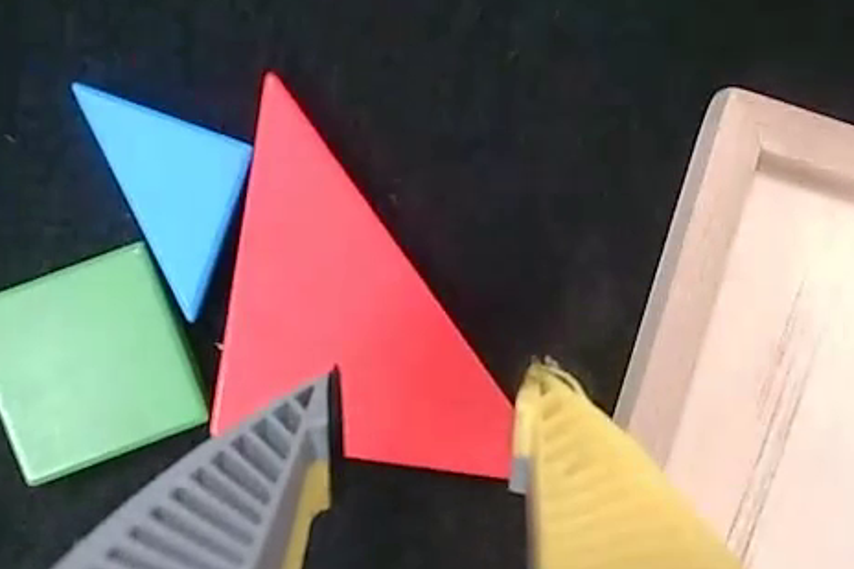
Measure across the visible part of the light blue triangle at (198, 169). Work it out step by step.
Actual span ≈ 2.4 cm
Endpoints: (130, 204), (248, 144)
Apparent span = √((248 - 130)² + (204 - 144)²) = 132 px
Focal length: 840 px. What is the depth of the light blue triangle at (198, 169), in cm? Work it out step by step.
Depth = focal length × actual span / apparent span = 840 × 2.4 / 132 = 15.3 cm
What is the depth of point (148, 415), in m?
0.152
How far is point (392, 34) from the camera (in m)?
0.162
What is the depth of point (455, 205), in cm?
16.4
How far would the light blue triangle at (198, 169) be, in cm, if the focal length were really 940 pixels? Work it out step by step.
Depth = focal length × actual span / apparent span = 940 × 2.4 / 132 = 17.1 cm
